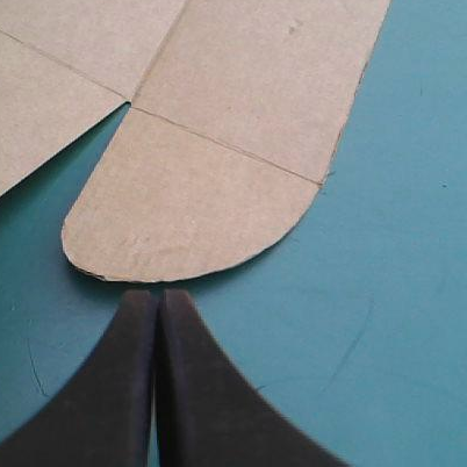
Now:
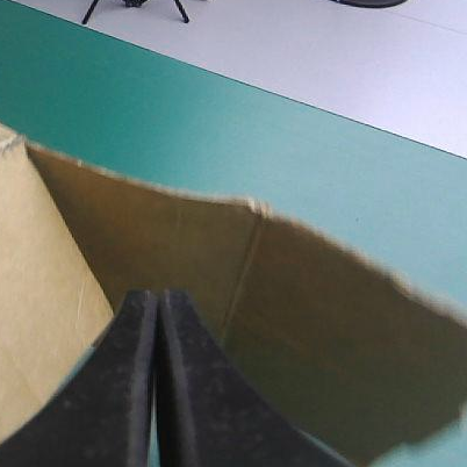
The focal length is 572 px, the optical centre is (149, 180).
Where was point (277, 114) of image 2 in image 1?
out of view
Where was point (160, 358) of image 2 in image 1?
on the gripper
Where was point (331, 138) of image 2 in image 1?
out of view
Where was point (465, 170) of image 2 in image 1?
out of view
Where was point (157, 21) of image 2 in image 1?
out of view
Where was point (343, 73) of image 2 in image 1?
out of view
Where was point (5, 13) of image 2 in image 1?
out of view
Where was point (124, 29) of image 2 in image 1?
out of view
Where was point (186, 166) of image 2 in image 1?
out of view
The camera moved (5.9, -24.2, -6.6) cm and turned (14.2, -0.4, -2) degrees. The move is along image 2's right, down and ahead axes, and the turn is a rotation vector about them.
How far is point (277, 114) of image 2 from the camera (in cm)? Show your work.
Match in image 1: out of view, so can't triangulate
Depth ≈ 65.9 cm
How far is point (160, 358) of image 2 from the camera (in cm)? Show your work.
Match in image 1: it moves with the camera, so can't triangulate
Depth ≈ 9.9 cm
